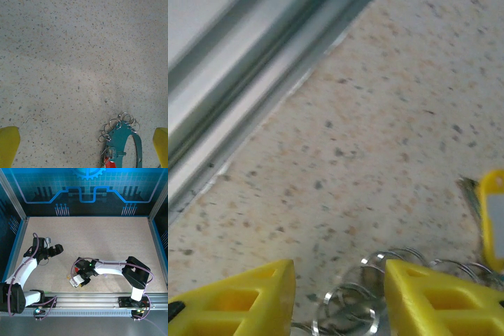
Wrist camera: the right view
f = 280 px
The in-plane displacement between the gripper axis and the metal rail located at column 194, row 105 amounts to 6 cm left and 5 cm up.
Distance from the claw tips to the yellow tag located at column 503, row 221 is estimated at 9 cm.
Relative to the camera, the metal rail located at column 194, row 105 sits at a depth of 11 cm.
